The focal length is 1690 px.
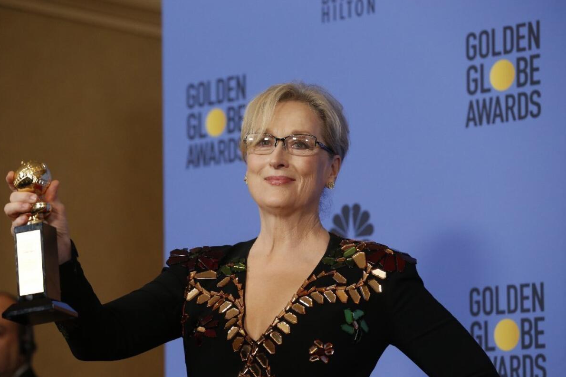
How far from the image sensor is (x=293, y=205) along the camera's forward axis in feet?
15.2

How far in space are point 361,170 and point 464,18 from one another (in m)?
0.77

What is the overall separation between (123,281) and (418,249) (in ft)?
17.6

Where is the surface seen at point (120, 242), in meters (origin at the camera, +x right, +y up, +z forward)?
(-1.07, -0.35, 11.14)

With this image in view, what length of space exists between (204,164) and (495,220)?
6.63ft

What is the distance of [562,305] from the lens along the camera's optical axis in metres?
5.31

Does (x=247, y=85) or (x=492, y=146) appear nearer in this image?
(x=492, y=146)

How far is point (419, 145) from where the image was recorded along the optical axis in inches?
237

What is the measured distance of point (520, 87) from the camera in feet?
18.3

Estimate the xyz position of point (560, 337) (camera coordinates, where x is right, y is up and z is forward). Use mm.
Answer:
(870, -466, 5290)

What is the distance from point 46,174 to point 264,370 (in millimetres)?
807

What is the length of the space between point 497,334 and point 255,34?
2.07m

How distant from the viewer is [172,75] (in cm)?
761

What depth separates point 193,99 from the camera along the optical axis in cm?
746

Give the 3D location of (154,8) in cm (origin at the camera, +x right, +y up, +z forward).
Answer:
(-87, 122, 1144)

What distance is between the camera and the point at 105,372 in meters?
10.7

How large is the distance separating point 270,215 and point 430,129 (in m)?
1.43

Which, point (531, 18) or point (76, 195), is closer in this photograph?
point (531, 18)

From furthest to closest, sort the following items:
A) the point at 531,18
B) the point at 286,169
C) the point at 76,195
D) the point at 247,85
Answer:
the point at 76,195 → the point at 247,85 → the point at 531,18 → the point at 286,169

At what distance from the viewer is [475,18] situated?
19.2ft

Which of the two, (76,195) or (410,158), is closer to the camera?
(410,158)

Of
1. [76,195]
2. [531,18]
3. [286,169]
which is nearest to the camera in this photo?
[286,169]

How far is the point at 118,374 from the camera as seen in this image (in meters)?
10.9
